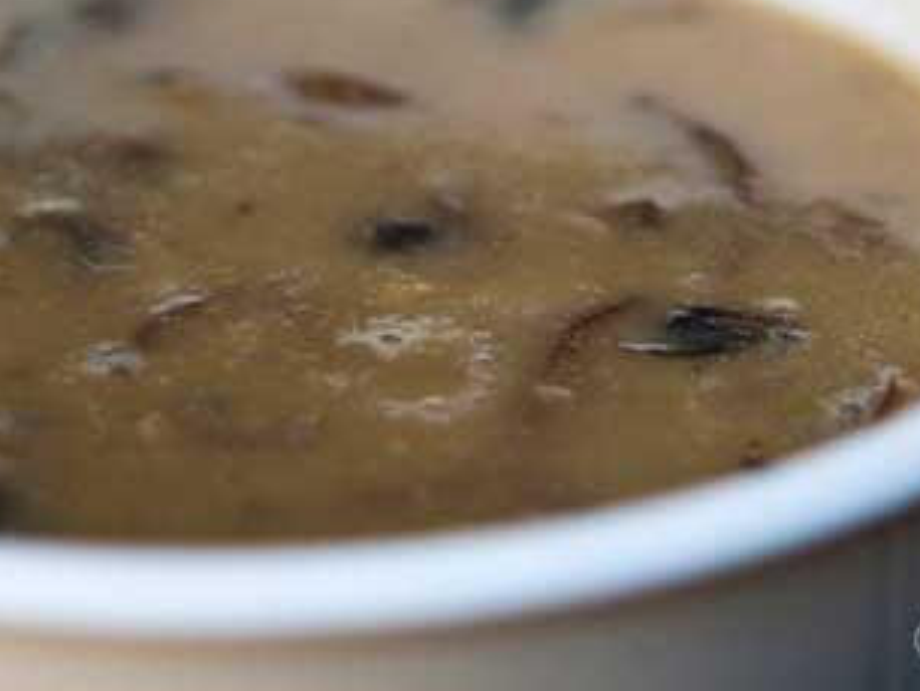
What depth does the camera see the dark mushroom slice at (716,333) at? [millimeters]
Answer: About 336 mm
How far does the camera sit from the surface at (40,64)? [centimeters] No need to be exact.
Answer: About 38 cm
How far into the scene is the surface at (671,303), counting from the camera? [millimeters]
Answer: About 341 mm
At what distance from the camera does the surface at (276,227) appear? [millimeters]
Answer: About 352 mm
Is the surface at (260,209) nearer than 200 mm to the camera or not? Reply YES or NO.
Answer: NO
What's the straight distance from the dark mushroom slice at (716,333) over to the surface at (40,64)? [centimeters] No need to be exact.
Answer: About 8 cm
